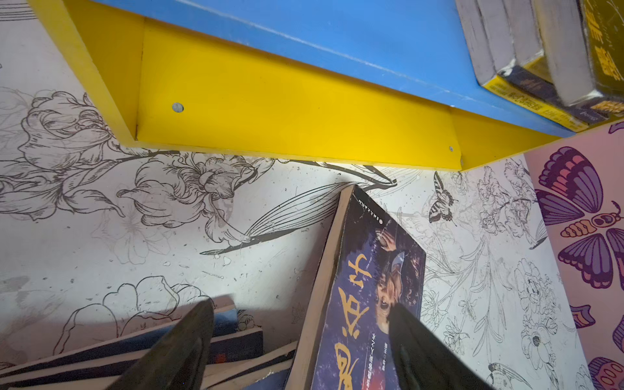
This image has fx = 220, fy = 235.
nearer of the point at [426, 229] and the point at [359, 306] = The point at [359, 306].
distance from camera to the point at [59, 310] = 15.3 centimeters.
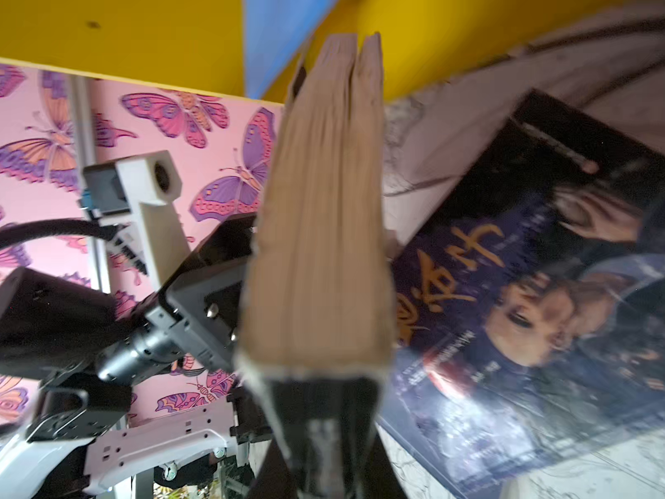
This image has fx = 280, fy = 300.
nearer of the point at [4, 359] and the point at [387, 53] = The point at [4, 359].
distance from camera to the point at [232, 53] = 27.8 centimeters.
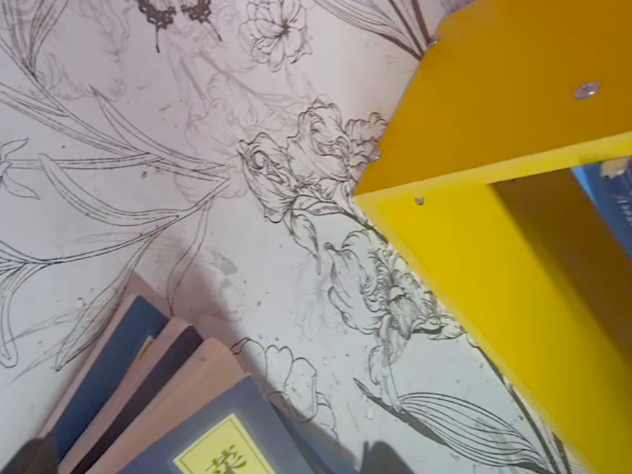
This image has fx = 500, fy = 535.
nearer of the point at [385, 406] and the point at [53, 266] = The point at [53, 266].
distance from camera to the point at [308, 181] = 33.6 centimeters.
